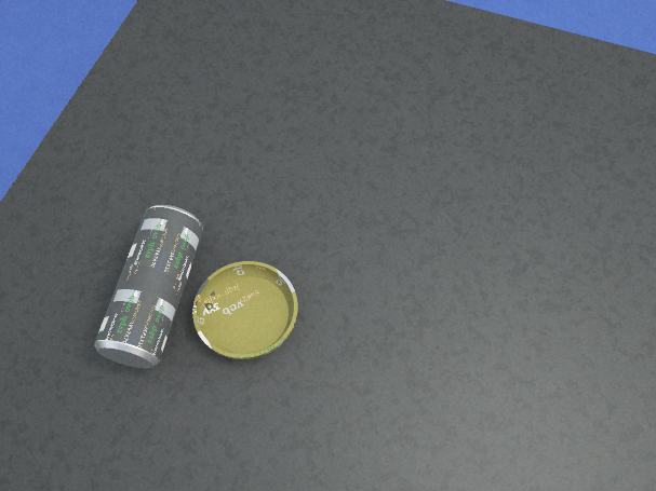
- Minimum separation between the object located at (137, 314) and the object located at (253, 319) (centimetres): 1.2cm
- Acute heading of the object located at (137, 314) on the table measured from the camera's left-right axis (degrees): 78 deg
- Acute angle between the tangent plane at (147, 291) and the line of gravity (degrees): 71 deg
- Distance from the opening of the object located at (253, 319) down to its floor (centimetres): 1.4cm
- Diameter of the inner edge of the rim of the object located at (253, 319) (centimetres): 8.3cm
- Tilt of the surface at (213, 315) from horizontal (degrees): 0 deg
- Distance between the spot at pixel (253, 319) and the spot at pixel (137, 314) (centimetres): 9.9cm
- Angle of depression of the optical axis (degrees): 62 deg
